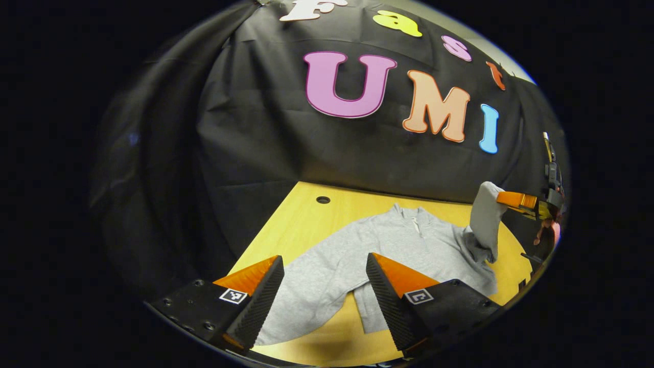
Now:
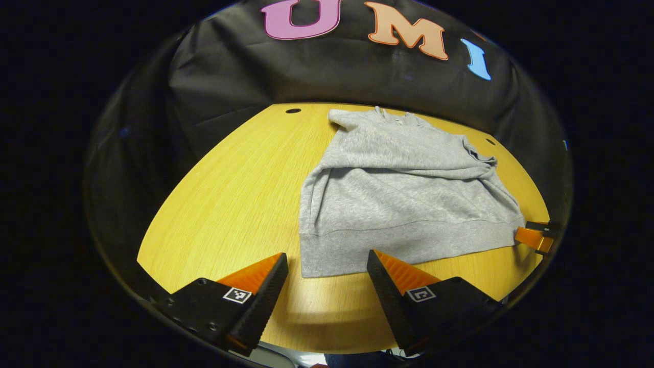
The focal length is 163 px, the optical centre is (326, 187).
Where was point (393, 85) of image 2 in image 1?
[411, 177]
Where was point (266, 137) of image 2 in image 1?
[312, 236]
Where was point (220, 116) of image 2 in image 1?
[247, 184]
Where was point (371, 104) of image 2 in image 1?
[389, 194]
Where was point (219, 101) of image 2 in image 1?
[248, 168]
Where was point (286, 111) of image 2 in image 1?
[317, 199]
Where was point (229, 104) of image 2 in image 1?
[257, 173]
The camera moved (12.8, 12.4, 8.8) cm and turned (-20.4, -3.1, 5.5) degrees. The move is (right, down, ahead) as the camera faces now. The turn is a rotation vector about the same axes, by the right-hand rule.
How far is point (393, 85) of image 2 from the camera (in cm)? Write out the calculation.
Match in image 1: (411, 177)
Lens distortion: too large to triangulate
Depth ≈ 44.2 cm
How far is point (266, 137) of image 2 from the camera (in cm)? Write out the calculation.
Match in image 1: (312, 236)
Lens distortion: too large to triangulate
Depth ≈ 33.8 cm
